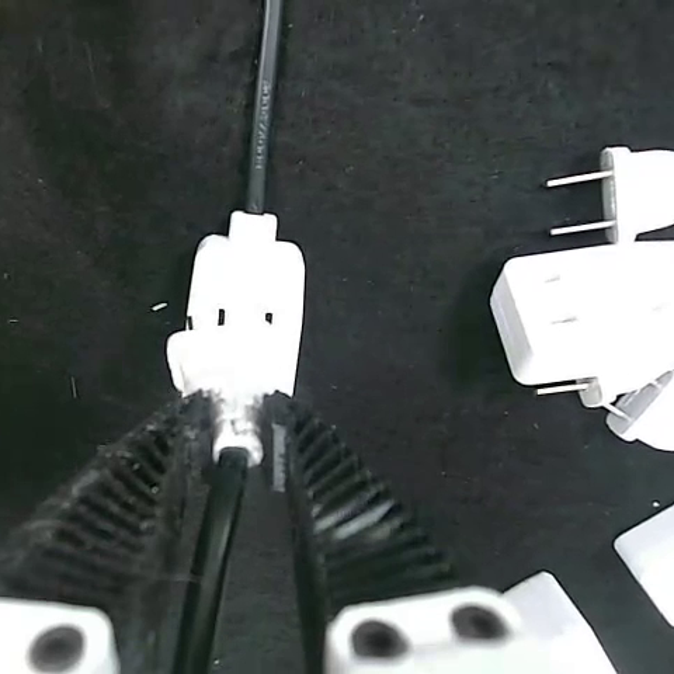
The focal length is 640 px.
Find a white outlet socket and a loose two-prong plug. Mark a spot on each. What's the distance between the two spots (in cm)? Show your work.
White outlet socket: at (245, 309), depth ≈ 15.4 cm
Loose two-prong plug: at (652, 190), depth ≈ 15.6 cm
Gap across the image ≈ 10.3 cm
Depth gap = 15.6 − 15.4 = 0.2 cm
Total distance = √(gap across the image² + depth gap²) = √(10.3² + 0.2²) = 10.3 cm
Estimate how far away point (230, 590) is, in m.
0.22
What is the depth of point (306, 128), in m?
0.16
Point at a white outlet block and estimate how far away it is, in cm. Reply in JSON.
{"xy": [596, 315], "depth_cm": 15.4}
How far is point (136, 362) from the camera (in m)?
0.18
